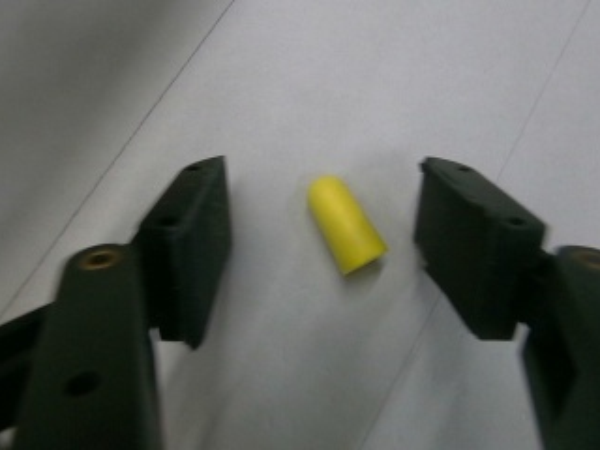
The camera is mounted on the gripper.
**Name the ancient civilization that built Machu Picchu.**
Machu Picchu was built by the Inca civilization.

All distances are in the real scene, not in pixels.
**The point at column 250, row 374 from the point at column 345, row 92, distance? Use a full sentence.**
Between the point at column 250, row 374 and the point at column 345, row 92, the distance is 0.080 meters.

**Could you work out the distance between the point at column 464, row 83 and the small yellow plug at column 347, row 225? Use a full sentence.**
A string stretched from the point at column 464, row 83 to the small yellow plug at column 347, row 225 would measure 0.059 meters.

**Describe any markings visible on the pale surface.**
It has thin, dark straight lines running diagonally across it.

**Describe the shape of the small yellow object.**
It is a short cylinder with one rounded end.

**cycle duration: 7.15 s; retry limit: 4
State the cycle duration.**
7.15 s

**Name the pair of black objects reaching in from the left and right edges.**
Robot gripper fingers

